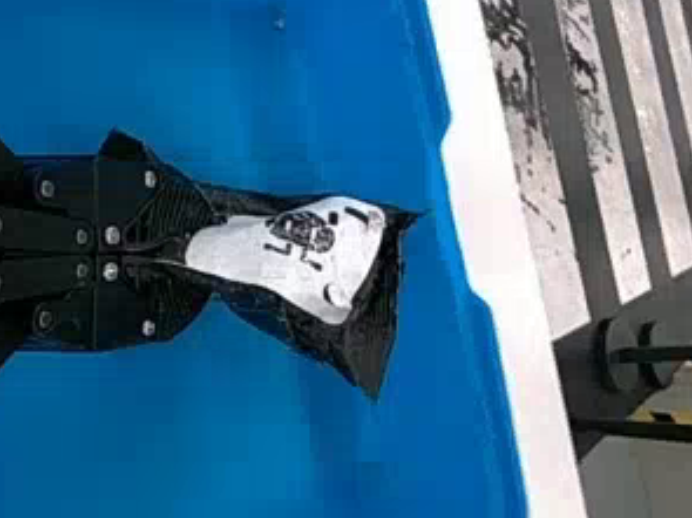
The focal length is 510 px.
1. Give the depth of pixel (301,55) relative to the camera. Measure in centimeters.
28.4
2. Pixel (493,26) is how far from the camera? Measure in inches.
74.2
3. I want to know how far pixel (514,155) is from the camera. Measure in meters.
1.845
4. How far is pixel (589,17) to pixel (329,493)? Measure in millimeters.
2917
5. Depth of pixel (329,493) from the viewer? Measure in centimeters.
25.4
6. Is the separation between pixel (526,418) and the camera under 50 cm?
yes
